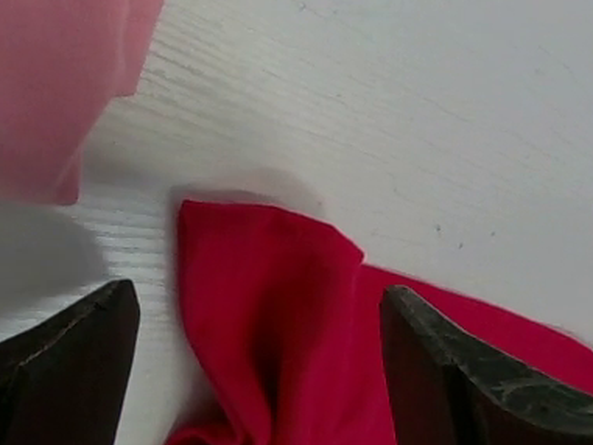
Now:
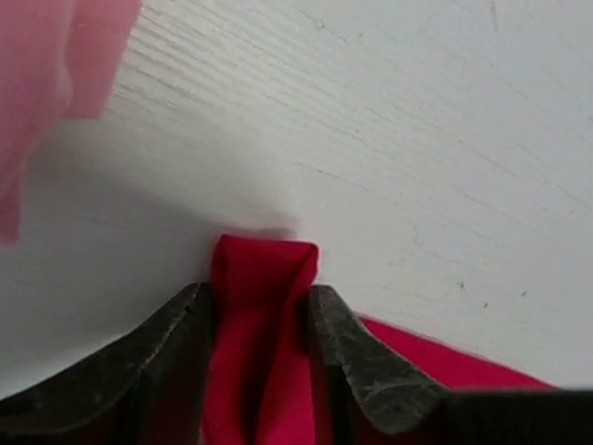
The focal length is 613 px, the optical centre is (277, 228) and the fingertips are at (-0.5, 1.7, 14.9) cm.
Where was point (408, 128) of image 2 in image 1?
[382, 90]
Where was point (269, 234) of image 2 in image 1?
[273, 193]
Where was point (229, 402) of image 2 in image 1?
[240, 350]
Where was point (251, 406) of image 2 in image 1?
[269, 354]
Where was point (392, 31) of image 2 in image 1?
[362, 7]
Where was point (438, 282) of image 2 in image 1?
[417, 226]
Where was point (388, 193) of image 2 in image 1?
[369, 149]
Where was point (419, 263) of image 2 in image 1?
[400, 210]
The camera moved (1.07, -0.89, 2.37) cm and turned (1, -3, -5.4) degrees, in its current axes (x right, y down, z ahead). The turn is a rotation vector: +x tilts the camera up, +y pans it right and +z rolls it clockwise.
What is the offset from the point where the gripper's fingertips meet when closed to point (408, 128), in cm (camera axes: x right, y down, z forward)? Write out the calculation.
In image 1: (382, 90)
Lens distortion: small
With the camera's turn undone = (382, 90) rotated by (-1, 3, 5.4) degrees = (427, 112)
Disparity in x = 427 - 408 = 19 px
Pixels from centre = 427 - 277 = 150 px
Depth = (focal length × move right - pixels from centre × move ahead) / disparity = (613 × 1.07 - 150 × 2.37) / 19 = (655.91 - 355.5) / 19 = 300.41 / 19 = 15.8 cm
Right of the camera = (x - centre x) × depth / focal length = (408 - 277) × 15.8 / 613 = 3.4 cm
Down from the camera = (y - centre y) × depth / focal length = (128 - 228) × 15.8 / 613 = -2.6 cm
Offset = (right, down, depth) - fingertips = (3.4, -2.6, 15.8) - (-0.5, 1.7, 14.9) = (3.9, -4.3, 0.9) cm
Would closing now pinch that exact spot? no
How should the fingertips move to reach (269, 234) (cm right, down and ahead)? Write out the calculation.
In image 1: (273, 193)
Lens distortion: small
With the camera's turn undone = (273, 193) rotated by (-1, 3, 5.4) degrees = (308, 205)
Disparity in x = 308 - 269 = 39 px
Pixels from centre = 308 - 277 = 31 px
Depth = (focal length × move right - pixels from centre × move ahead) / disparity = (613 × 1.07 - 31 × 2.37) / 39 = (655.91 - 73.47) / 39 = 582.44 / 39 = 14.9 cm
Right of the camera = (x - centre x) × depth / focal length = (269 - 277) × 14.9 / 613 = -0.2 cm
Down from the camera = (y - centre y) × depth / focal length = (234 - 228) × 14.9 / 613 = 0.1 cm
Offset = (right, down, depth) - fingertips = (-0.2, 0.1, 14.9) - (-0.5, 1.7, 14.9) = (0.3, -1.6, 0.0) cm
Would closing now pinch that exact spot? maybe
